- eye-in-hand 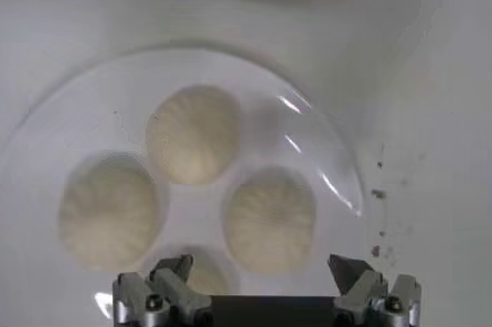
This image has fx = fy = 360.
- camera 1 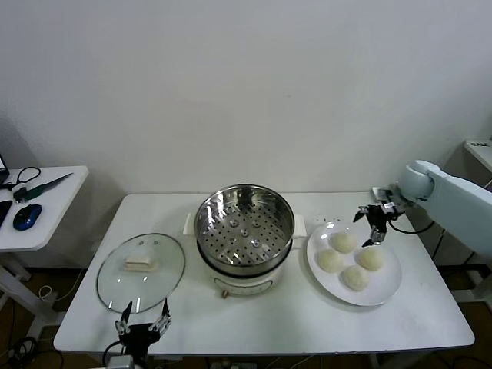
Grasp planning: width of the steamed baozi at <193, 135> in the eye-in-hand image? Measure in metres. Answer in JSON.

{"value_m": 0.083}

